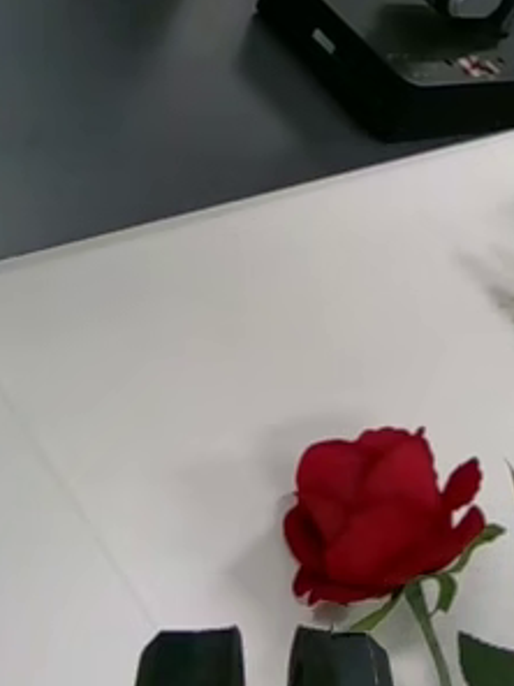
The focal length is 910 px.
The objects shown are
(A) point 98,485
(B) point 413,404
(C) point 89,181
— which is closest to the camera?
(A) point 98,485

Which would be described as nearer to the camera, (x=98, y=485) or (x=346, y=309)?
(x=98, y=485)

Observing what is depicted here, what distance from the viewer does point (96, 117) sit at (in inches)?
71.61

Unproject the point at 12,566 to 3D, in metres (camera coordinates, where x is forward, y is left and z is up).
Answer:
(0.372, 0.095, -0.086)

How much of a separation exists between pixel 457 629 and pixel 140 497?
157 mm

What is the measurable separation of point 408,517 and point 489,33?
7.707 feet

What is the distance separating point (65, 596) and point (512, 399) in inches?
11.81

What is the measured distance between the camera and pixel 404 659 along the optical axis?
414mm

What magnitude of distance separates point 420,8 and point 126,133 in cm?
103.6

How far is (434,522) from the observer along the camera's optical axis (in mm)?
386

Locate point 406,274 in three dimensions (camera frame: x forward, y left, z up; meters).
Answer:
(0.598, -0.098, 0.046)

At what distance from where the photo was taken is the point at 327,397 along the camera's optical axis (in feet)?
1.635

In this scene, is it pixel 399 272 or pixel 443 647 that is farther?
pixel 399 272

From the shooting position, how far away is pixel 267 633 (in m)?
0.395

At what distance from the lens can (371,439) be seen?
40.2cm

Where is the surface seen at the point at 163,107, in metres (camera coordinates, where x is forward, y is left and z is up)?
(1.935, 0.204, 0.512)

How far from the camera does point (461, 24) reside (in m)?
2.425

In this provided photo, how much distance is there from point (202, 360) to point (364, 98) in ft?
5.930

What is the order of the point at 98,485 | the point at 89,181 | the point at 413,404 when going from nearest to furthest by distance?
the point at 98,485, the point at 413,404, the point at 89,181

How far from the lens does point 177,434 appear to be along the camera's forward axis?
44.4cm

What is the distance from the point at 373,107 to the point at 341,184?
1590 millimetres

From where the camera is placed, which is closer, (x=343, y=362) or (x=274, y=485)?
(x=274, y=485)

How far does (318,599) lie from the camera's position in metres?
0.401
